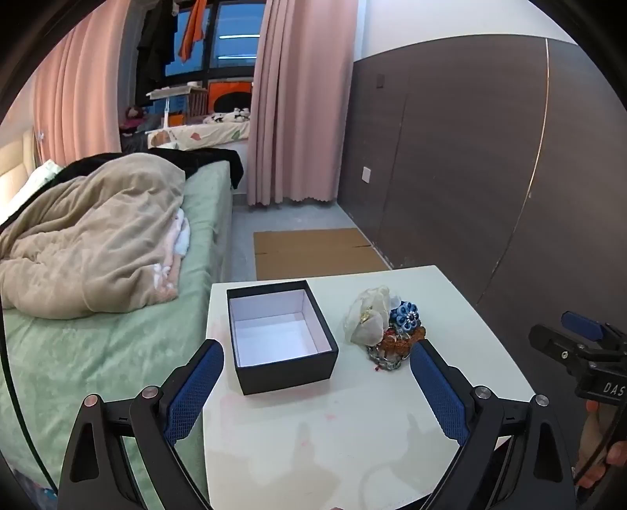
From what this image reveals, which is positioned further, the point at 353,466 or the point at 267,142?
the point at 267,142

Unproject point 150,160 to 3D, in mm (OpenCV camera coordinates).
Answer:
(-485, -330, 532)

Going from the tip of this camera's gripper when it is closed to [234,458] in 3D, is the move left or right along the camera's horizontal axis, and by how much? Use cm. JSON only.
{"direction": "left", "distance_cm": 7.8}

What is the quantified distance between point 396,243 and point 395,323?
95.3 cm

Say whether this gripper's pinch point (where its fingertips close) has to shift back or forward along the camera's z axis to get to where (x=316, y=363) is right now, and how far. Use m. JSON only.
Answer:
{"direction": "forward", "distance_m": 0.102}

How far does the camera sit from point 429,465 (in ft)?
0.569

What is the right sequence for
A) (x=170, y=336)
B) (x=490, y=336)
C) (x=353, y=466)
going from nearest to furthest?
(x=353, y=466)
(x=170, y=336)
(x=490, y=336)

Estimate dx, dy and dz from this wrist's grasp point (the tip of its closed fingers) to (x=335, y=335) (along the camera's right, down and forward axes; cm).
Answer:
(2.8, 5.1, 19.0)

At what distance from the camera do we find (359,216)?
1.558 meters

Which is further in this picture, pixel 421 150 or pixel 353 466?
pixel 421 150

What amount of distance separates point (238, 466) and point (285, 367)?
4.59 inches

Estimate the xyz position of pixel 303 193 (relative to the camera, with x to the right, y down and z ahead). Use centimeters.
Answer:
(-8.9, -59.4, 175.6)

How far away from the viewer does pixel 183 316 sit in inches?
12.59

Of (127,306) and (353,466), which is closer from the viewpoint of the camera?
(353,466)

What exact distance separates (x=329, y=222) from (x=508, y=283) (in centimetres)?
122.6

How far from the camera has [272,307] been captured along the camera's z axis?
321 millimetres

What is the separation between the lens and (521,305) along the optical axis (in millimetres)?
519

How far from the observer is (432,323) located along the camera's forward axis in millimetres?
344

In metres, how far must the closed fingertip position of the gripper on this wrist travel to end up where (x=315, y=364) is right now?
0.119

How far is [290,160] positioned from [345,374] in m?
1.581

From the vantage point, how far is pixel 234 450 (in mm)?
180

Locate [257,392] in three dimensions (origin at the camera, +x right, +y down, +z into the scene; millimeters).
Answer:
(-63, 131, 236)

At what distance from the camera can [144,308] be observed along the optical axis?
0.310 metres

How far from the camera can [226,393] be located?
0.231 meters

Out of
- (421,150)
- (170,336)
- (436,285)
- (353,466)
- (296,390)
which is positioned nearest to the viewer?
(353,466)

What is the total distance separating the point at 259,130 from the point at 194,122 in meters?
0.801

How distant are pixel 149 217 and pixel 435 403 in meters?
0.580
